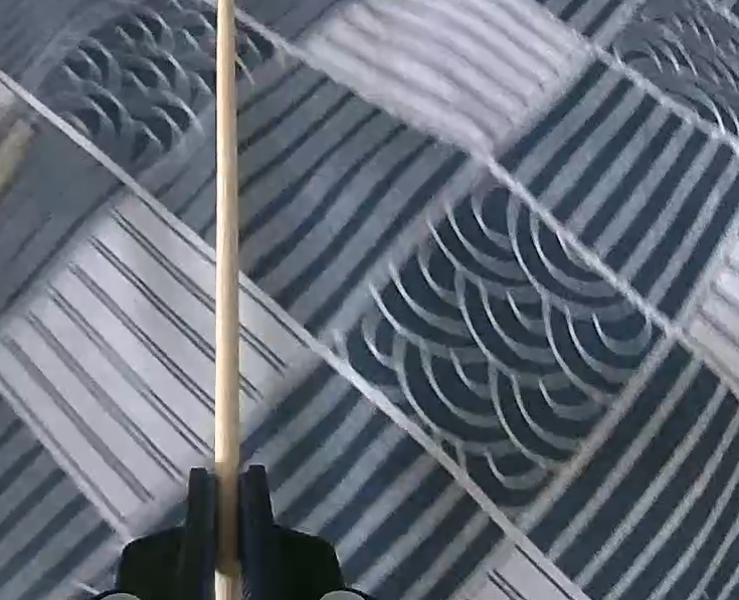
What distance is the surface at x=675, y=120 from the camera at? Estimated at 0.192 m.
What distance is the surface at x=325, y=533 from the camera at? Estimated at 0.152 m.
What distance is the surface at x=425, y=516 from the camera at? Estimated at 0.153 m.
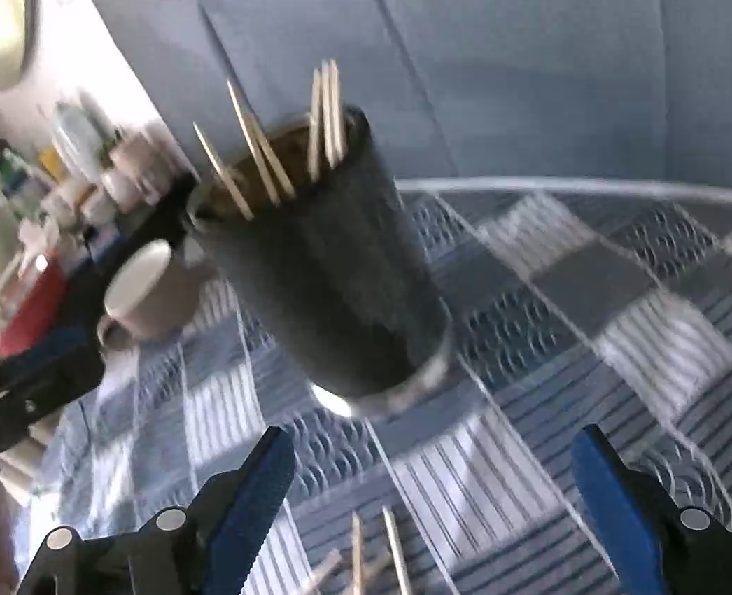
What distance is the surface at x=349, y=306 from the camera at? Estimated at 0.213 m.
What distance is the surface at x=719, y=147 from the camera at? Estimated at 0.237 m.
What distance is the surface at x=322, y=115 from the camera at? Estimated at 0.223 m.
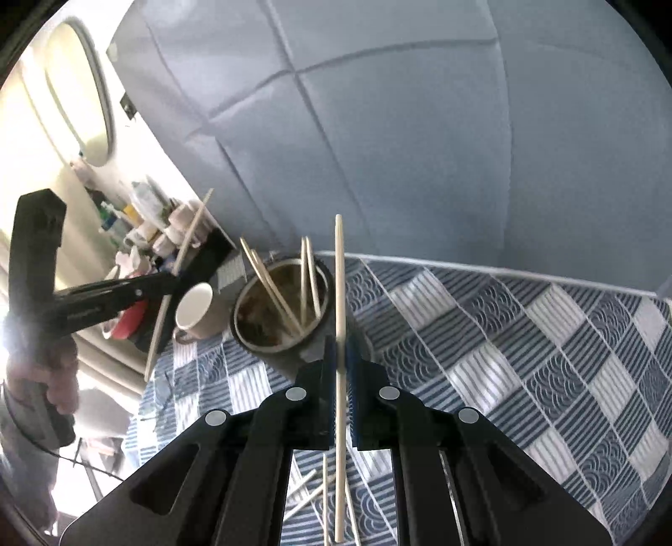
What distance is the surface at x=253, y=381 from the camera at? Estimated at 0.367 m.
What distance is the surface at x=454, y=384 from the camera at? Estimated at 0.269 m.
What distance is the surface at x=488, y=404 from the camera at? Estimated at 0.237 m.
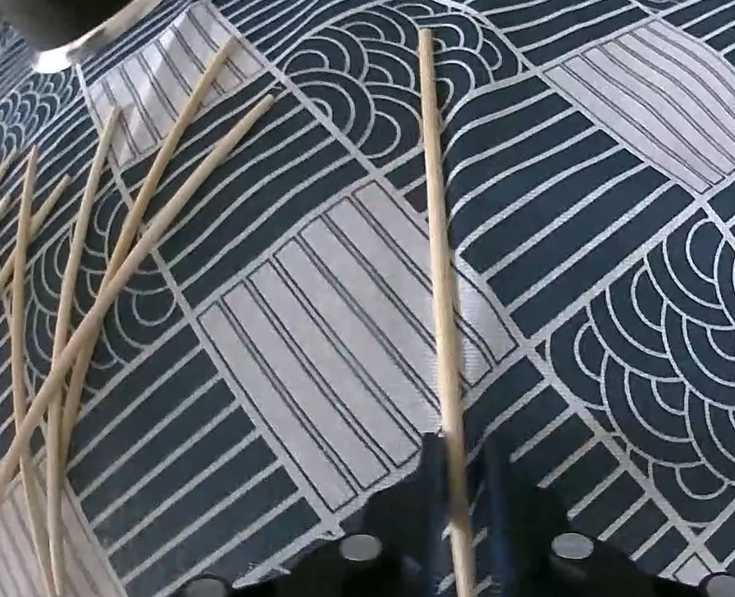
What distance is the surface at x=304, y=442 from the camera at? Estimated at 0.134 m.
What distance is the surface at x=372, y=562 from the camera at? Estimated at 0.072 m.
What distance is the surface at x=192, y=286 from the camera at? Estimated at 0.157 m.
